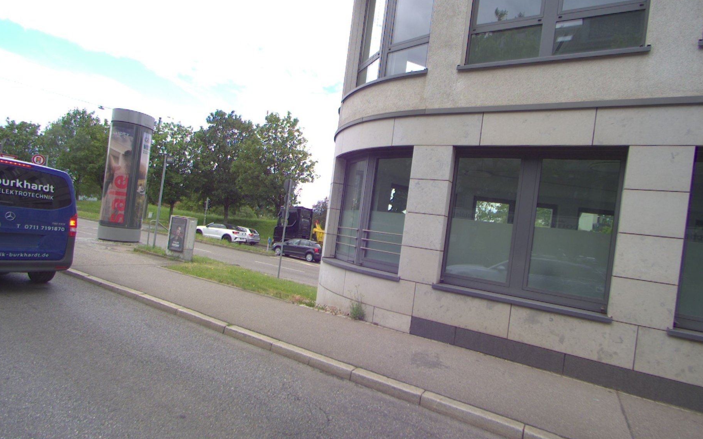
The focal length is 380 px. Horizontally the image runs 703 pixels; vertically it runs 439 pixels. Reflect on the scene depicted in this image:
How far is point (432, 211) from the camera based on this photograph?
570 cm

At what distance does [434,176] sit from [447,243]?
3.26ft

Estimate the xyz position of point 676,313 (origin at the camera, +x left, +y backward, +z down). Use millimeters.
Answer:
(-3583, -4223, 997)

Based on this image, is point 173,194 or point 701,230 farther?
point 173,194

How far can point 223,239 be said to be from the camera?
2664 cm

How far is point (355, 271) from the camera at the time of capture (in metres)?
6.46

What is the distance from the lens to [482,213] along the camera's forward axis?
555cm

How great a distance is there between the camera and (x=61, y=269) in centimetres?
583

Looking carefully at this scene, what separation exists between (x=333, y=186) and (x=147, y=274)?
14.0 feet

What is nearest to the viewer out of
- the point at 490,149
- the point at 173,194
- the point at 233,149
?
the point at 490,149

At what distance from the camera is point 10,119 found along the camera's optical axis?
47761 mm

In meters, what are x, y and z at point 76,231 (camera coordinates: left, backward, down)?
(4.42, -6.09, 0.19)

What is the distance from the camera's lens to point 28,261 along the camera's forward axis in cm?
551

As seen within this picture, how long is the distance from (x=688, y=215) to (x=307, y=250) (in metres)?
23.4

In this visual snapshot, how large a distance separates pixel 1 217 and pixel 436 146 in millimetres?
6181

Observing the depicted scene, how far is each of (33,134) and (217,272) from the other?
5461 centimetres

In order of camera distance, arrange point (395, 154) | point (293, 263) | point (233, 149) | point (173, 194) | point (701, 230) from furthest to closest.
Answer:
point (233, 149), point (173, 194), point (293, 263), point (395, 154), point (701, 230)

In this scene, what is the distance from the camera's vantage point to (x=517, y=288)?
522cm

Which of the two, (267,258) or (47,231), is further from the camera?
(267,258)

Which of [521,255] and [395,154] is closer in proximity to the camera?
[521,255]

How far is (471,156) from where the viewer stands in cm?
571

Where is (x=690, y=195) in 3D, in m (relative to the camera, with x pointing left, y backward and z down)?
(-3.74, -4.26, -0.26)

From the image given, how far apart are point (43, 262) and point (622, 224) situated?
785cm
